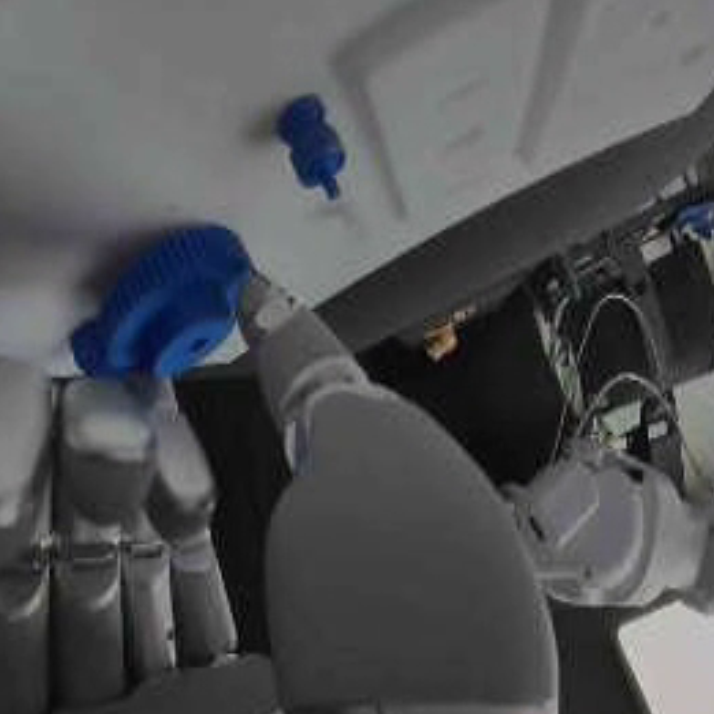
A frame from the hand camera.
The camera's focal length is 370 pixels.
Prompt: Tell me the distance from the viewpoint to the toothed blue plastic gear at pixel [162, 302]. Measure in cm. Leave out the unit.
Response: 10.8

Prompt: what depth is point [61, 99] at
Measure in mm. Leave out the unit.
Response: 48

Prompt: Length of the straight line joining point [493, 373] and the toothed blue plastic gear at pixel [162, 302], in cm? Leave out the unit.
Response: 254.3

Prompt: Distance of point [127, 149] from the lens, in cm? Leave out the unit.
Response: 6.9

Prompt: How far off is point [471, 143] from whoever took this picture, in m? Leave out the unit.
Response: 0.140

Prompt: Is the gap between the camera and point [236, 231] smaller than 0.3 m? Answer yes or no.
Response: yes

